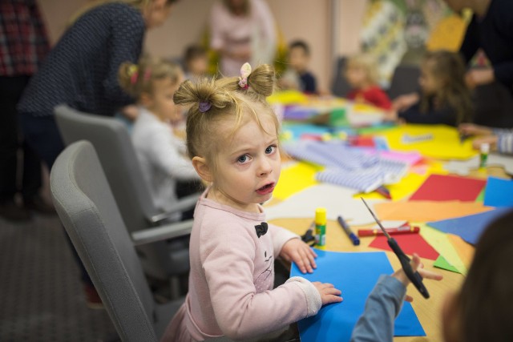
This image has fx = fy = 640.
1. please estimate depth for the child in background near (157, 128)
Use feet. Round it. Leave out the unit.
7
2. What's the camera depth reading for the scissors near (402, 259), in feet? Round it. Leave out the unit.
4
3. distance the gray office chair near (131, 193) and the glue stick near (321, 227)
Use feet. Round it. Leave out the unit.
2
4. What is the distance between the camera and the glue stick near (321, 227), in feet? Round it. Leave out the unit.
5
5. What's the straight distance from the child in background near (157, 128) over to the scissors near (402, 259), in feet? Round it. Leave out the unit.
4
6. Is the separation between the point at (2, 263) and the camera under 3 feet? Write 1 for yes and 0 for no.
0
